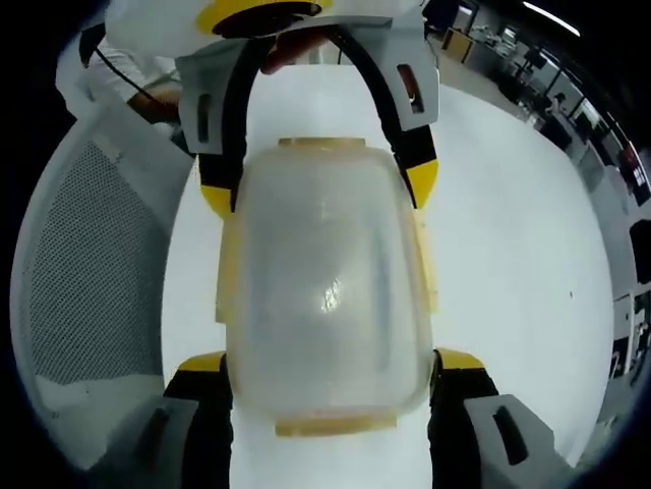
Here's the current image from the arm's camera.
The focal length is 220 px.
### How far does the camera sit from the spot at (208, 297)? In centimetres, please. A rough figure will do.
17

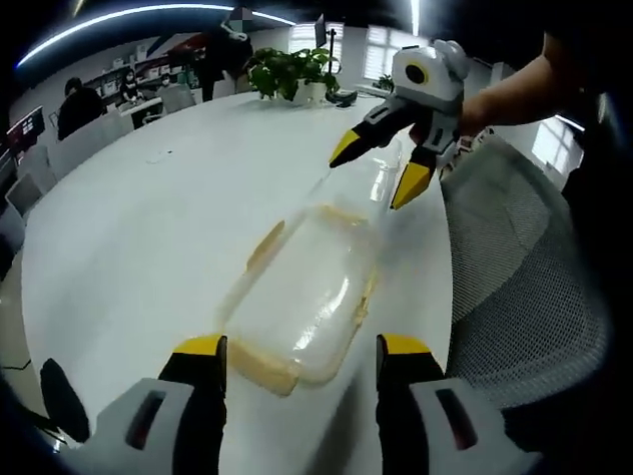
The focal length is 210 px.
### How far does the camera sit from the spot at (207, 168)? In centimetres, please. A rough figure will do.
33

